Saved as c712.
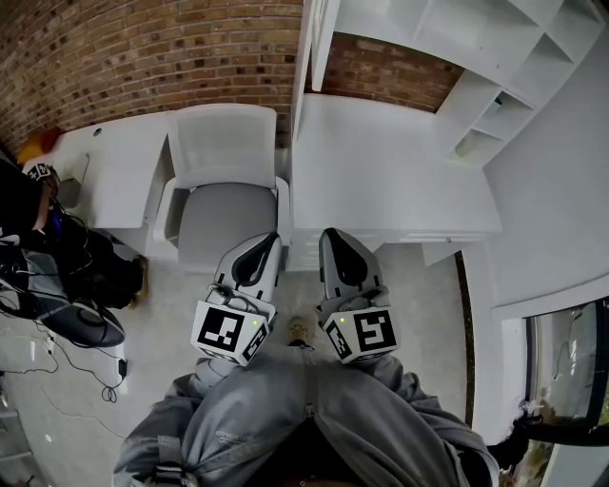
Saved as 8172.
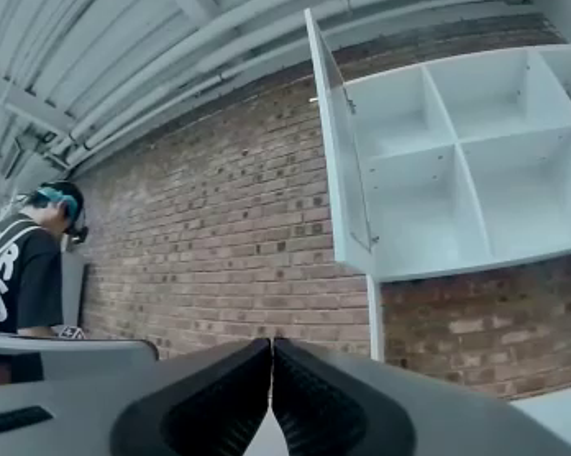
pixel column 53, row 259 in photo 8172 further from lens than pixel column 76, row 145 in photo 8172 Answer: nope
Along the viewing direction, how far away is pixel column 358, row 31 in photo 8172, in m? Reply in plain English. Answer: Pixel column 358, row 31 in photo 8172 sits about 1.15 meters away.
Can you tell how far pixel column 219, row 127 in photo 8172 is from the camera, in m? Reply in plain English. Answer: About 1.45 meters from the camera.
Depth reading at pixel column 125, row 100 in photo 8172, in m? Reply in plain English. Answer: I'd say 1.62 meters.
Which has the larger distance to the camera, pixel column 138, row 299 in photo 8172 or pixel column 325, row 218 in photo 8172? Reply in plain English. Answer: The farther one is pixel column 138, row 299 in photo 8172.
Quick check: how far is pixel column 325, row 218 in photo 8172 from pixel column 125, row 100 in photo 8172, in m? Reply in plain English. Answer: Best guess: 1.84 meters.
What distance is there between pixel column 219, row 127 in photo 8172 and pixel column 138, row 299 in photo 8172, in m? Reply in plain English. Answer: About 1.18 meters.
